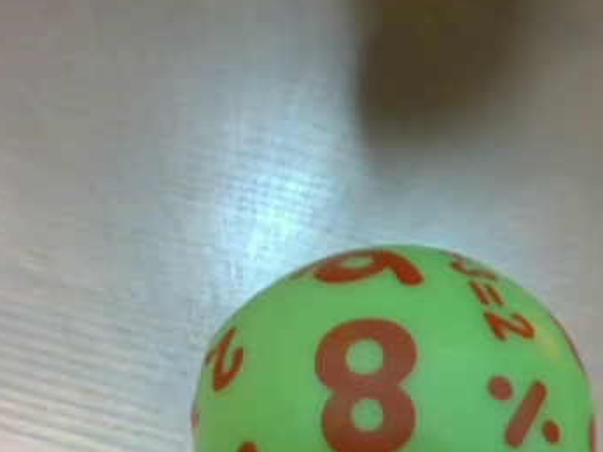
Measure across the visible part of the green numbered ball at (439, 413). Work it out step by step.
Real span ≈ 4.9 cm
Edges: (193, 413), (593, 413)
Span in pixels = 593 − 193 = 400 px
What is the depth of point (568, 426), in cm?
6.4
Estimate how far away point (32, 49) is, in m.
0.15
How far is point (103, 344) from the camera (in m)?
0.19
